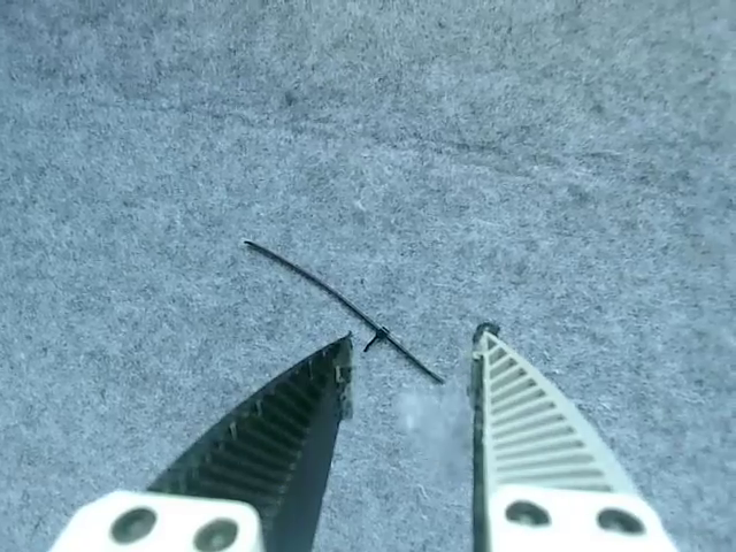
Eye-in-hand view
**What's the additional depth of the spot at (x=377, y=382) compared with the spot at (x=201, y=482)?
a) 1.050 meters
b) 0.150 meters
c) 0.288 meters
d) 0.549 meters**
b

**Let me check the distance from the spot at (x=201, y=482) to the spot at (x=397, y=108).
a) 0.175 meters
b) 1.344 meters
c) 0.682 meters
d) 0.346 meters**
a

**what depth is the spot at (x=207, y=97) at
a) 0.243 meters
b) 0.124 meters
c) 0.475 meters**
a

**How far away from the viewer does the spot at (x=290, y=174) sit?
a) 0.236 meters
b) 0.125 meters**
a

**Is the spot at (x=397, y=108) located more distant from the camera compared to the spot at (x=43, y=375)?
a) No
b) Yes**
a

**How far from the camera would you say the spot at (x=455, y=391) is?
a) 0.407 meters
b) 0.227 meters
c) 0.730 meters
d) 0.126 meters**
b

